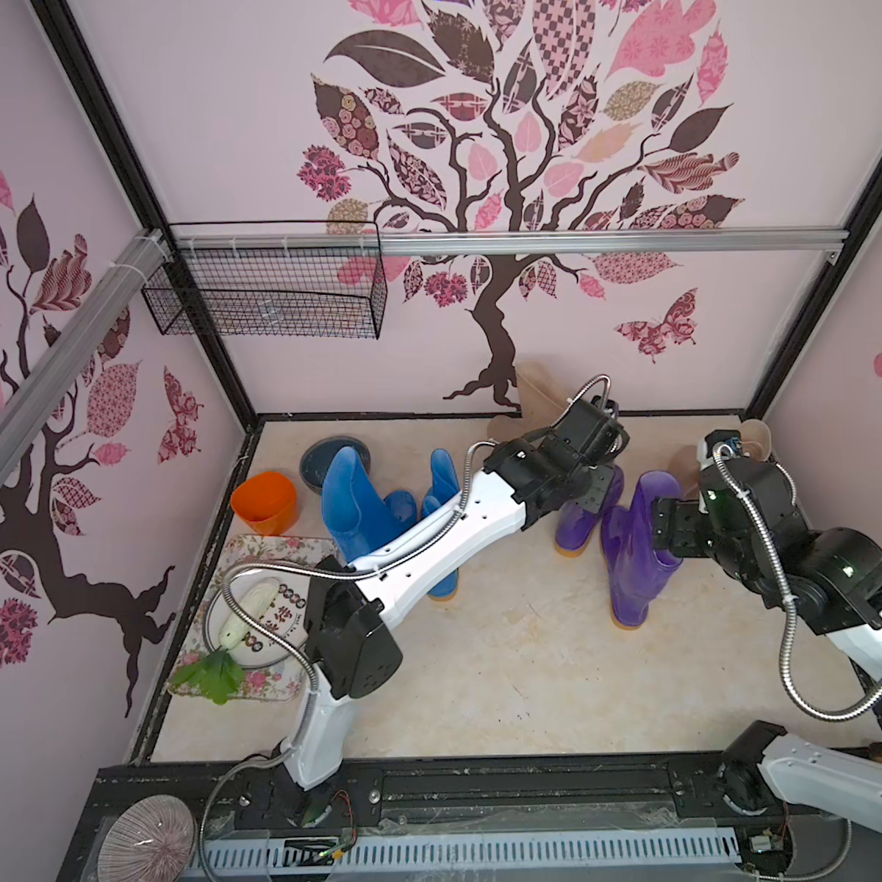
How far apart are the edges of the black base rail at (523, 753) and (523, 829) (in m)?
0.092
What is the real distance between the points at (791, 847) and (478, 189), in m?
1.076
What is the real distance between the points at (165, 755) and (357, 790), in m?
0.300
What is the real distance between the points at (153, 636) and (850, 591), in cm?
100.0
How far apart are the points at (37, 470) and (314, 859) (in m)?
0.620
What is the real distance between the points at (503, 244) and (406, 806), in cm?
90.7
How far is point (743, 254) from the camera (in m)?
1.028
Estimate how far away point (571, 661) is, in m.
0.874
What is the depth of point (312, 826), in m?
0.718
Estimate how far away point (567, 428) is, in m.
0.599
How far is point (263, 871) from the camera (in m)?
0.700
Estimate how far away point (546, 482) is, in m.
0.546
